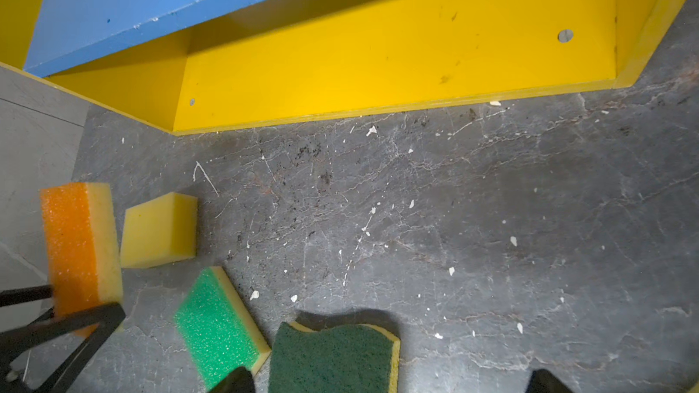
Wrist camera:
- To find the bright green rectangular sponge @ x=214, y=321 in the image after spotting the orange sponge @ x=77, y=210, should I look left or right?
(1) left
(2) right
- 2
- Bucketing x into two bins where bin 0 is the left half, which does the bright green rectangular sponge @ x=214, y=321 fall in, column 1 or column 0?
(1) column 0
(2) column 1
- 1
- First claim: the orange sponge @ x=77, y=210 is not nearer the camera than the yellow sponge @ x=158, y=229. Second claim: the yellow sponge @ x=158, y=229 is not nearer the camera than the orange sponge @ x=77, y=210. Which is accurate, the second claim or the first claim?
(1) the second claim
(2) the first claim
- 1
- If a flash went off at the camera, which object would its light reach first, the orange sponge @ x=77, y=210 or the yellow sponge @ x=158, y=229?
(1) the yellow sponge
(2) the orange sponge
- 2
